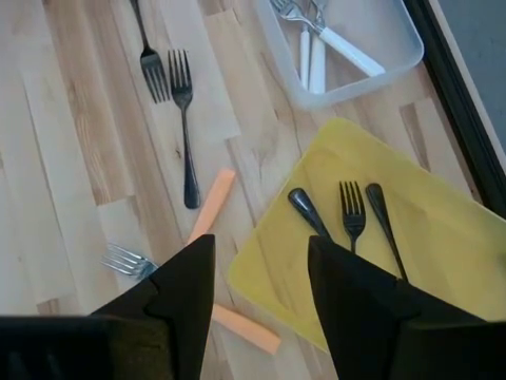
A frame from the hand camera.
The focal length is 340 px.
Input: what correction lines the end effector up with the yellow bin at <446, 263>? horizontal and vertical
[1] left by 216 mm, up by 139 mm [2] left by 216 mm, down by 139 mm [3] right by 216 mm, down by 139 mm [4] right by 216 mm, up by 139 mm
Output: 3
Input: How much farther forward along the gripper's pointing direction is the yellow bin at <446, 263> than the fingertips?
[1] 442 mm [2] 101 mm [3] 211 mm [4] 926 mm
Output: 3
